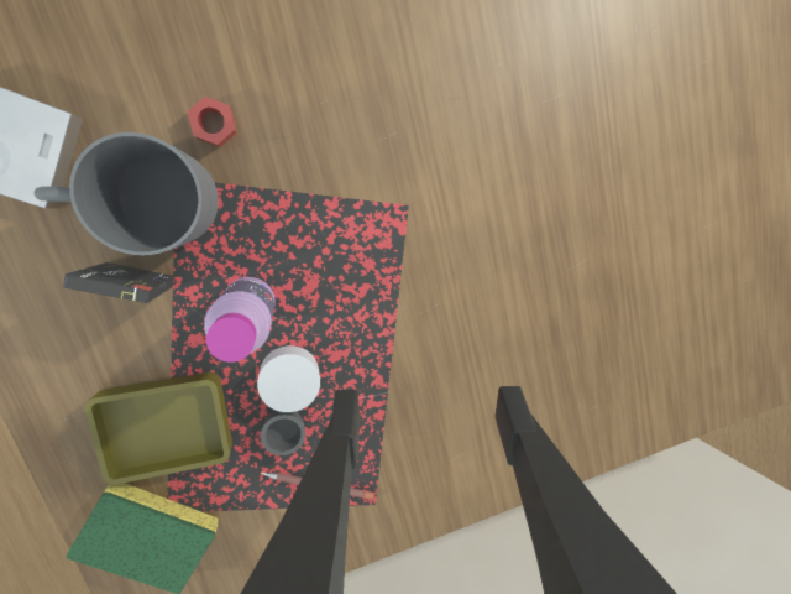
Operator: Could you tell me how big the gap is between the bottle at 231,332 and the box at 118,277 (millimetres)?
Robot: 42
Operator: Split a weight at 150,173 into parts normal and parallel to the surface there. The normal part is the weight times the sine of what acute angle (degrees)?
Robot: 90
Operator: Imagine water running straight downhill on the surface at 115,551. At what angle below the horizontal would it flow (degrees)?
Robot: 0
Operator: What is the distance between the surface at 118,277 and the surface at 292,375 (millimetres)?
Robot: 158
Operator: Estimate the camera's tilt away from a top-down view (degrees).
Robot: 17
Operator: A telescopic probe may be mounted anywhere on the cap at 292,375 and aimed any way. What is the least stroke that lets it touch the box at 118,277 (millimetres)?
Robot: 102
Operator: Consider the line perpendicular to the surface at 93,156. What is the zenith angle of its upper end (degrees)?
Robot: 89
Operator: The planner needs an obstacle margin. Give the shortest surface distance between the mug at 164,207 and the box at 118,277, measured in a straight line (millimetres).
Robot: 24
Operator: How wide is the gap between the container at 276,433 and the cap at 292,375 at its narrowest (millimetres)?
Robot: 6
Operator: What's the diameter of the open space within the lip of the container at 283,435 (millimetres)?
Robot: 33
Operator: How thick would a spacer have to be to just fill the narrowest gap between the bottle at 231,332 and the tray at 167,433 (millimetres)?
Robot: 51
